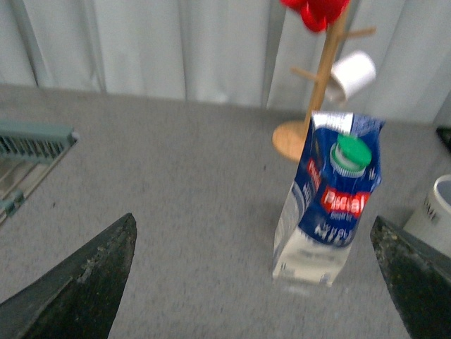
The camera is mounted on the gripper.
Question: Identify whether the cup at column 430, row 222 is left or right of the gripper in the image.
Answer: right

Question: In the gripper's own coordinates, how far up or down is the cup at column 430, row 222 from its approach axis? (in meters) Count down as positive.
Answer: 0.160

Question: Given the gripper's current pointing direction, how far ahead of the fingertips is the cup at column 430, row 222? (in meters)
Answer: 0.192

